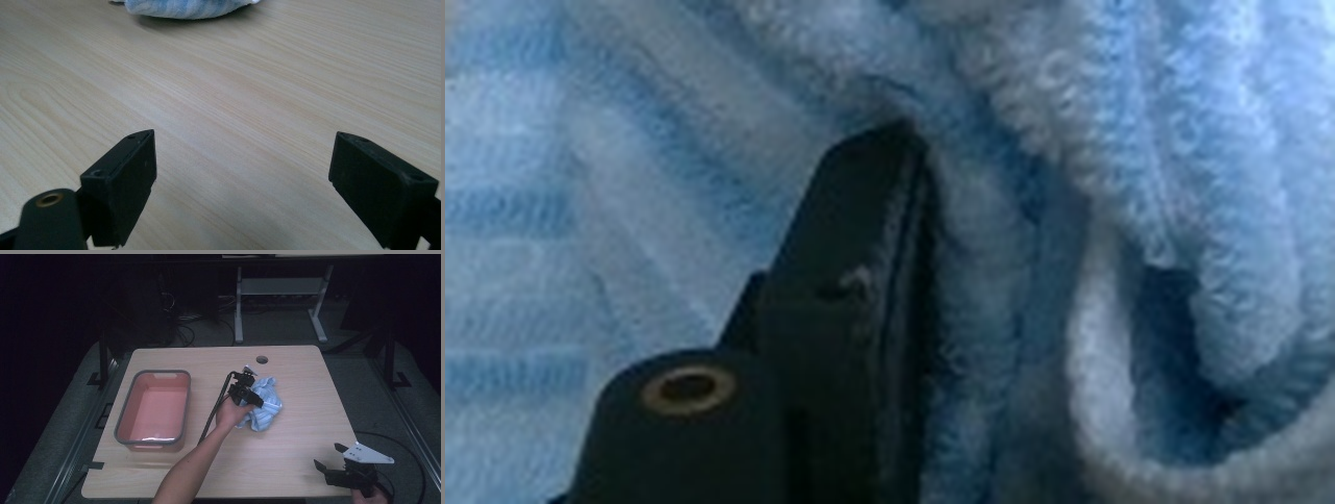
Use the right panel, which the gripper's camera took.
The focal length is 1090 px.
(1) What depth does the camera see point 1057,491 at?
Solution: ~8.7 cm
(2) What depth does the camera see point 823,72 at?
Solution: ~9.5 cm
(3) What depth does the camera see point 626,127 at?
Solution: ~12.1 cm
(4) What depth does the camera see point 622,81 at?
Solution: ~12.2 cm
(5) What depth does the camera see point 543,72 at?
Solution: ~13.0 cm
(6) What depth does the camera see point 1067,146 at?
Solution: ~7.8 cm
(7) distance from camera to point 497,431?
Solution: ~12.1 cm
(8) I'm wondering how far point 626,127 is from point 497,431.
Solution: ~3.4 cm
